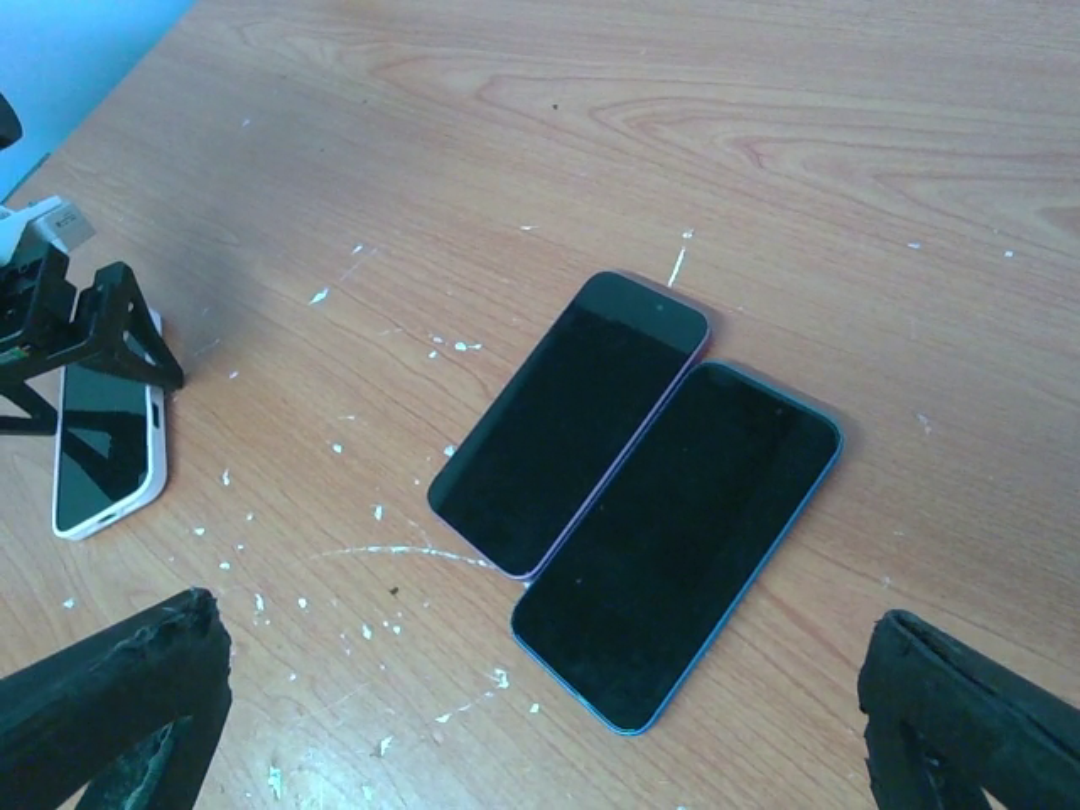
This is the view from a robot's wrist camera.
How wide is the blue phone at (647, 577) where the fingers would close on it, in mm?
Around 69 mm
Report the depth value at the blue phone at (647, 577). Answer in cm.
Around 26.0 cm
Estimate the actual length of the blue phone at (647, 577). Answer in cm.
Around 14.5 cm
